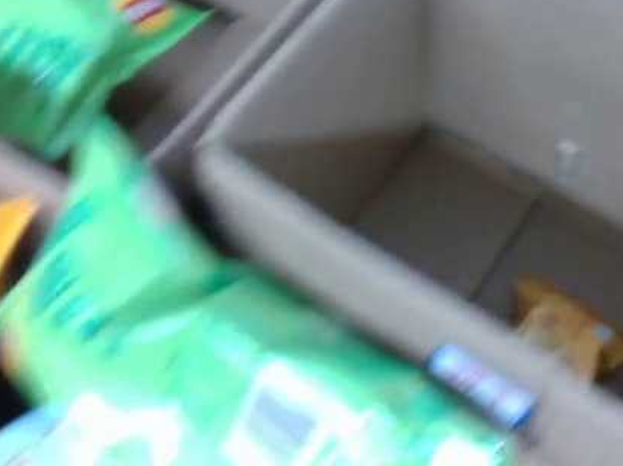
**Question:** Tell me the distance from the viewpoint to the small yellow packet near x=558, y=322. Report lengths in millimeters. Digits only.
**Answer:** 496

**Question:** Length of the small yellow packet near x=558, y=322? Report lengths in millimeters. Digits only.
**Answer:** 64

